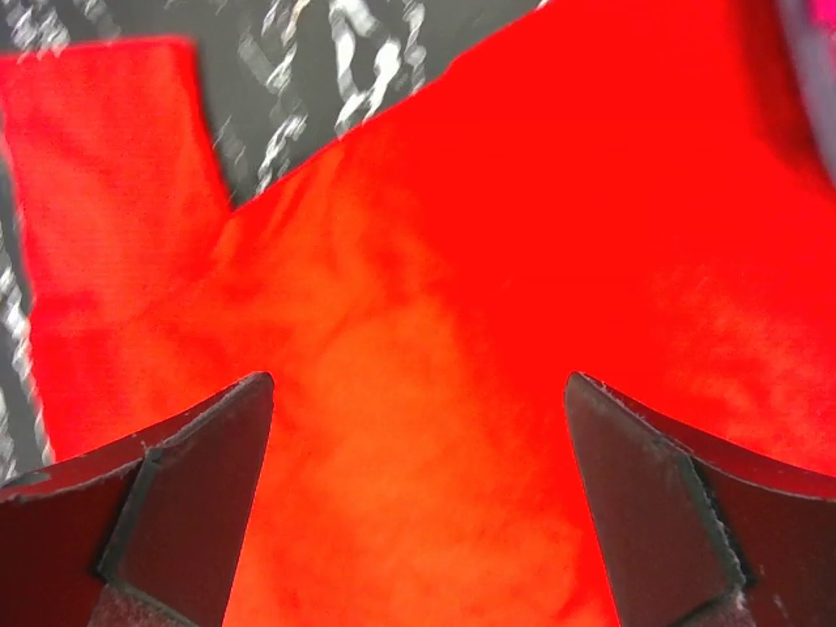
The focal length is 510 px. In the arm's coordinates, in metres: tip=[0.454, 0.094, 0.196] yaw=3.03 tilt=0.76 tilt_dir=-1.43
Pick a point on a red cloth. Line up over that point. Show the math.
Red cloth: at (602, 203)
Spot straight below the gripper: (488, 310)
Offset right in the image ≈ 0.067 m
Offset up in the image ≈ 0.065 m
Image right, in the arm's axes = (cos(yaw), sin(yaw)) = (cos(3.03), sin(3.03)) = (-0.994, 0.111)
Image up, in the arm's axes = (-sin(yaw), cos(yaw)) = (-0.111, -0.994)
Move = offset right × image right + offset up × image up = 0.067 × (-0.994, 0.111) + 0.065 × (-0.111, -0.994) = (-0.074, -0.057) m
New position = tip + move = (0.454, 0.094) + (-0.074, -0.057) = (0.380, 0.037) m
Length of the move = √((-0.074)² + (-0.057)²) = 0.093 m
Lined up to begin with (within 0.02 m)? 0.093 ≥ 0.02, so no
